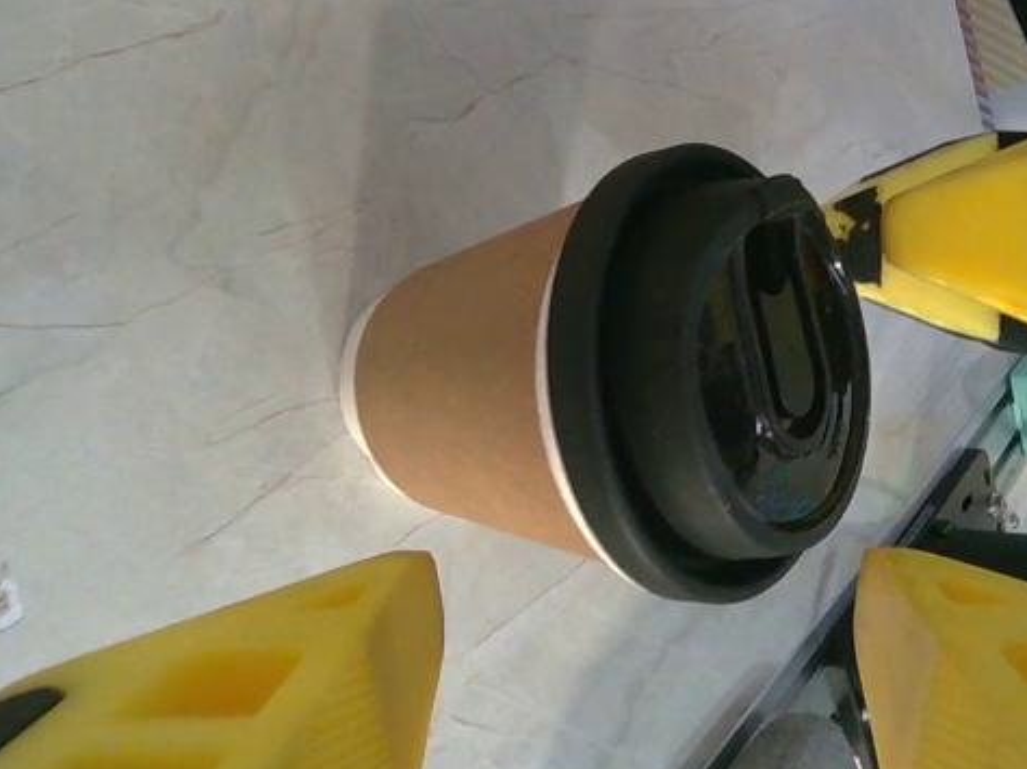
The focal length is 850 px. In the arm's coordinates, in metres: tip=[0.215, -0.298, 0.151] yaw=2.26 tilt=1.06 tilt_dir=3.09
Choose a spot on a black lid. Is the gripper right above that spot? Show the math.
Black lid: at (707, 356)
Where the gripper would land: (156, 543)
Offset right in the picture: about 0.037 m
Offset up in the picture: about 0.033 m
Picture right, in the arm's axes = (cos(yaw), sin(yaw)) = (cos(2.26), sin(2.26)) = (-0.636, 0.772)
Picture up, in the arm's axes = (-sin(yaw), cos(yaw)) = (-0.772, -0.636)
Move = offset right * picture right + offset up * picture up = 0.037 * (-0.636, 0.772) + 0.033 * (-0.772, -0.636) = (-0.049, 0.008) m
Goal = tip + move = (0.215, -0.298) + (-0.049, 0.008) = (0.166, -0.290) m
Distance to move = sqrt((-0.049)^2 + 0.008^2) = 0.050 m
Lined up (within 0.02 m)? 0.050 >= 0.02, so no
